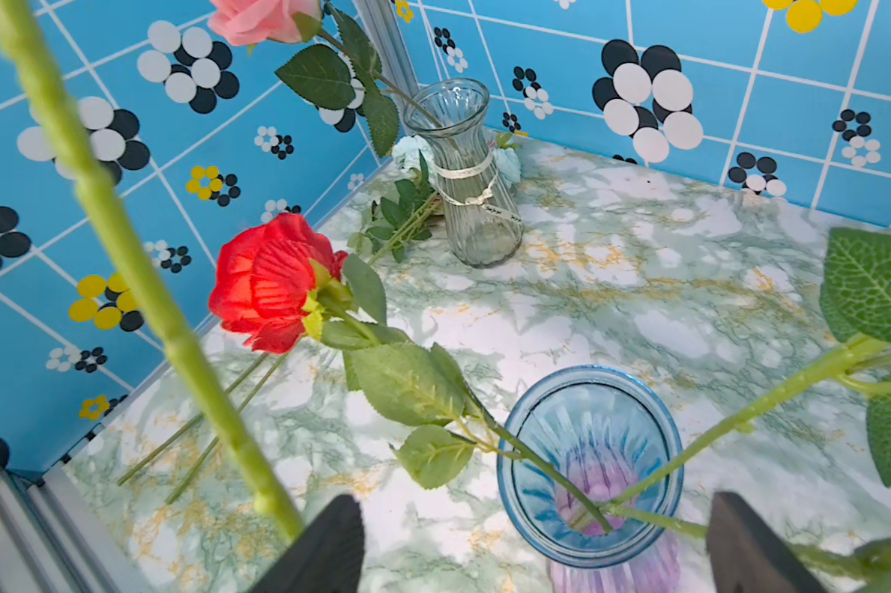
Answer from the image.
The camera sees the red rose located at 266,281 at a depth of 272 millimeters.
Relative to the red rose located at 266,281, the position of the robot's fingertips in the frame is lower.
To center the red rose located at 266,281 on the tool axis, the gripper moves 141 millimeters to the left and 54 millimeters down.
